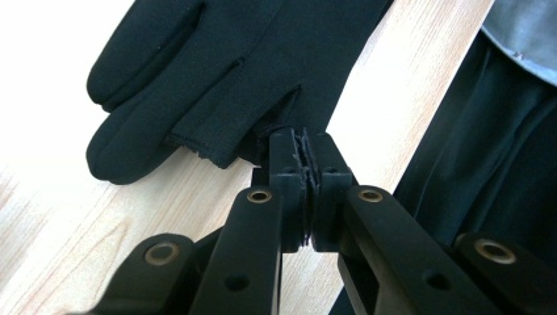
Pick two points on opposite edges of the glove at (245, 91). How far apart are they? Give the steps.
Actual size ≈ 12.3 cm
Edges: (88, 91), (339, 91)
Size in the image = 339 − 88 = 251 px
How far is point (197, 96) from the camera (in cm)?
12.5
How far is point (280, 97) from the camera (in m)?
0.126
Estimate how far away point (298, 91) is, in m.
0.134
